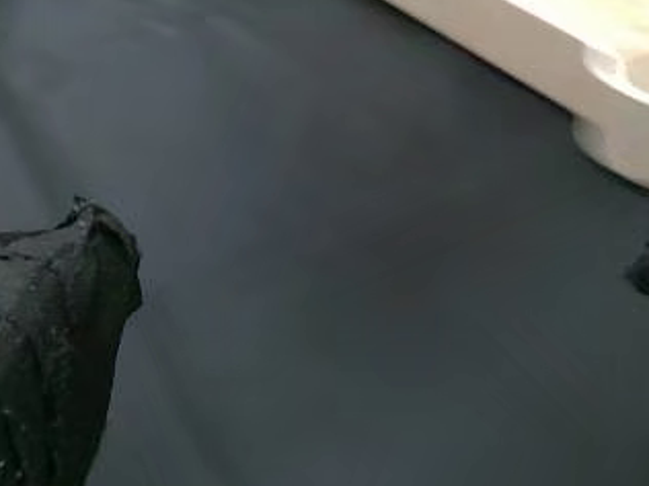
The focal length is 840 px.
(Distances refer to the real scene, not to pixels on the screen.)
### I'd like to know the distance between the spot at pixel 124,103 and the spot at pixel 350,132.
around 106mm

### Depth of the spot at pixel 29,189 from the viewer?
around 328mm

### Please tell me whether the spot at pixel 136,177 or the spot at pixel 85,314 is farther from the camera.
the spot at pixel 136,177

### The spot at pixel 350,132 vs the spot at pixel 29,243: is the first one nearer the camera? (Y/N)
N

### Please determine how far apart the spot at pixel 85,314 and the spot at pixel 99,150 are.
around 276mm

